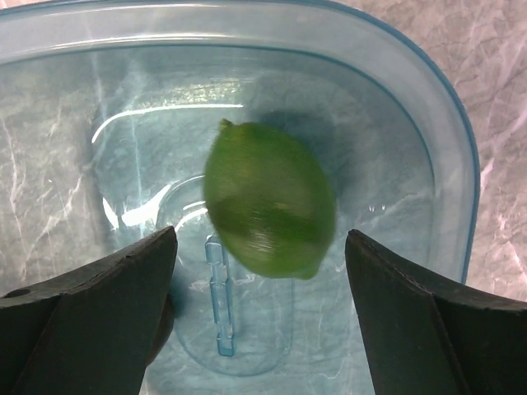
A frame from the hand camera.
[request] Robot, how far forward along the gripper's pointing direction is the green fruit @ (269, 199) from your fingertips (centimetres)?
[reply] 1.7cm
